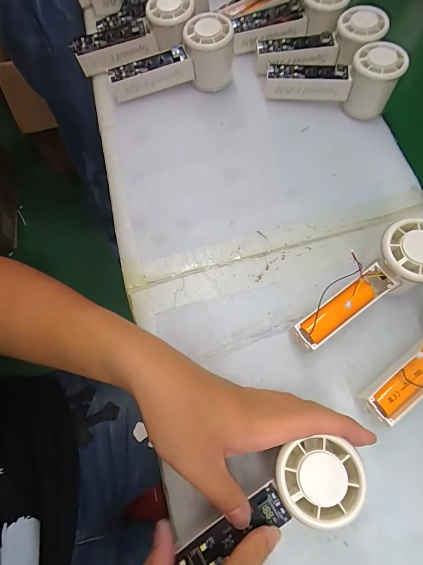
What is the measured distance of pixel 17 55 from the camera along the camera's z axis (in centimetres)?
58.0

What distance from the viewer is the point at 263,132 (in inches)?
15.11

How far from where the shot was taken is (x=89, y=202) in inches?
41.97

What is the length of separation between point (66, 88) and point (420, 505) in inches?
30.93

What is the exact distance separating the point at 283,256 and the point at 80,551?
1.296 ft

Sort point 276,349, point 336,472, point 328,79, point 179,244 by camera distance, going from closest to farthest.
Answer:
point 336,472
point 276,349
point 179,244
point 328,79

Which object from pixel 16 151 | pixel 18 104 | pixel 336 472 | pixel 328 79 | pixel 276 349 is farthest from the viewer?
pixel 16 151

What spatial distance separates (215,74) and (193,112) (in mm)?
54

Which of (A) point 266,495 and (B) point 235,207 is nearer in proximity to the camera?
(A) point 266,495

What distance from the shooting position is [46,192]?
1138 millimetres

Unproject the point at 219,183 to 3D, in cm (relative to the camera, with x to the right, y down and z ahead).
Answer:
(0.9, -11.1, 35.6)

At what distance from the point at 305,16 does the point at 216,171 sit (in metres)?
0.247

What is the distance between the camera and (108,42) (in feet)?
1.247

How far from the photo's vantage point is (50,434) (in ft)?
1.261

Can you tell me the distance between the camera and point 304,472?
0.207 meters

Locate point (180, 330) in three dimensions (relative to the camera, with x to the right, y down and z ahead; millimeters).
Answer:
(-29, 45, 295)

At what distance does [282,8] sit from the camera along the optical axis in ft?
1.321

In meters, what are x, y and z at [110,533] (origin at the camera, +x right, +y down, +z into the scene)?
(-0.119, 0.295, 0.373)

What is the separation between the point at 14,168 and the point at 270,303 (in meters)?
1.143

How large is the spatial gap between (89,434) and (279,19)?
584 millimetres

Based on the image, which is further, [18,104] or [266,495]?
[18,104]

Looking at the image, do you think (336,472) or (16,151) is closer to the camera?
(336,472)

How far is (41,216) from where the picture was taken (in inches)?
45.58
